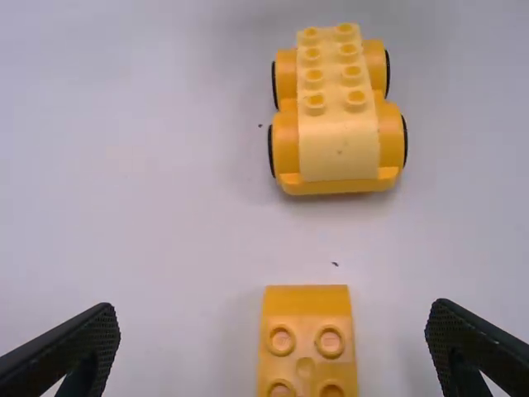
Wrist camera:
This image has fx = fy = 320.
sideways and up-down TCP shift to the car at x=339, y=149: 0.027m to the right, 0.035m up
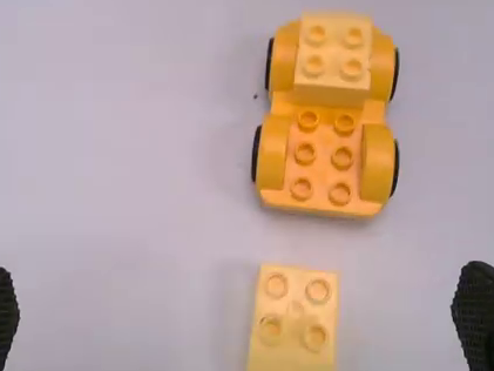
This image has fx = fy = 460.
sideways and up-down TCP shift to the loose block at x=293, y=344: 0.022m to the right, 0.075m down
